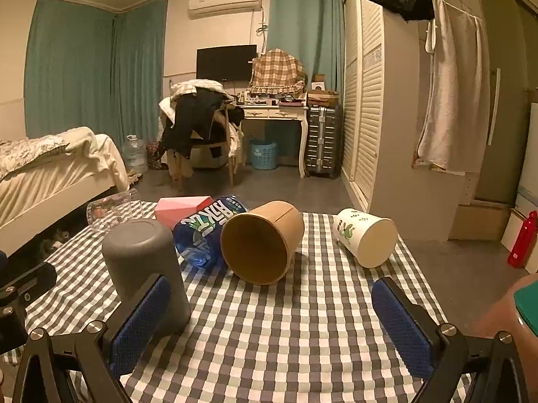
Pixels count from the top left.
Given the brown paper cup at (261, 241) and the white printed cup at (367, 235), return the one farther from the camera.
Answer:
the brown paper cup
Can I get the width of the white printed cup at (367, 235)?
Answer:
roughly 6.4 centimeters
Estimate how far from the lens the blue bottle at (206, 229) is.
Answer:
roughly 27.2 centimeters
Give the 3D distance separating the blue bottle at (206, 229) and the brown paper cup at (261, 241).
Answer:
roughly 9.0 centimeters
